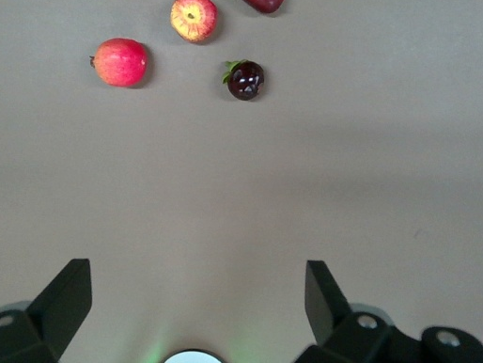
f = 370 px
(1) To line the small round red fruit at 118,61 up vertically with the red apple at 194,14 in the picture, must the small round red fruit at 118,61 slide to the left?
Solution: No
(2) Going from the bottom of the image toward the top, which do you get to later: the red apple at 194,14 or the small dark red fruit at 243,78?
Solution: The red apple
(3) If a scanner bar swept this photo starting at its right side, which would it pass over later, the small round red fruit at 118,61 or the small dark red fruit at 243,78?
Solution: The small round red fruit
